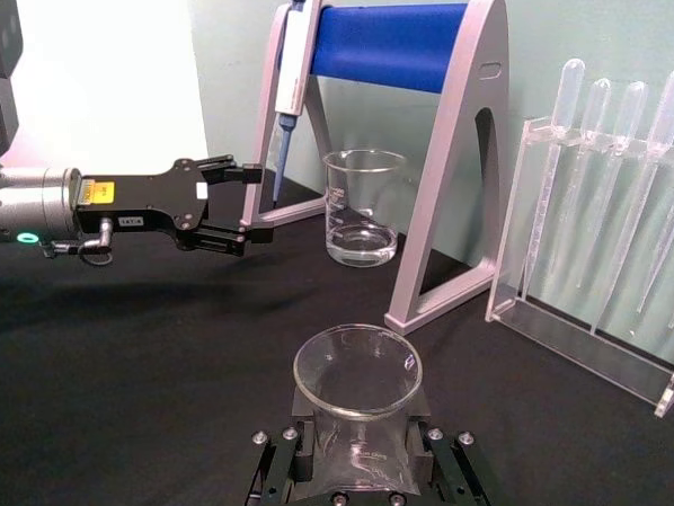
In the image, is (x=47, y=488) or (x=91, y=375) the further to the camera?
(x=91, y=375)

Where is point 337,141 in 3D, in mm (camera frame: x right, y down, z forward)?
(1, -164, 657)

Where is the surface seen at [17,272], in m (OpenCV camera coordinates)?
(-0.361, 0.022, 0.498)

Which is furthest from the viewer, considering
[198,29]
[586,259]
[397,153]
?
[198,29]

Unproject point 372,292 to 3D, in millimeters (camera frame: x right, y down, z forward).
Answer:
(37, 42, 468)

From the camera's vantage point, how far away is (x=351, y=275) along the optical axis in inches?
19.63

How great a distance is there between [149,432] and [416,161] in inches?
16.18

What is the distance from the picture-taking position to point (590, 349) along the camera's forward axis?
1.246ft

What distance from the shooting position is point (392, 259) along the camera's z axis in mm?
535

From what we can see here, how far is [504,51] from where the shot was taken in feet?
1.139

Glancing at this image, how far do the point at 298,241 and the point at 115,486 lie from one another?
0.354 meters

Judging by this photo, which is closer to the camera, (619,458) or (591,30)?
(619,458)

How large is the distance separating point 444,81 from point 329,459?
0.300m

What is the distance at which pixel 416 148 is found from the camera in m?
0.542

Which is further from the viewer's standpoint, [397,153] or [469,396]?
[397,153]

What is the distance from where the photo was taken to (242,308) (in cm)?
43.7

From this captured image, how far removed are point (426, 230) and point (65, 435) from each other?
307 mm

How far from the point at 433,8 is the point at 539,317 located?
0.958ft

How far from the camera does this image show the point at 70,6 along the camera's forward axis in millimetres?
825

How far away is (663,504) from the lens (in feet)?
0.855

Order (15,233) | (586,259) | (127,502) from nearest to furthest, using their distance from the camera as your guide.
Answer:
(127,502), (15,233), (586,259)

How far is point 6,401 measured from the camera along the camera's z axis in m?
0.328

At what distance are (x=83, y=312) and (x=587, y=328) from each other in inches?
18.98
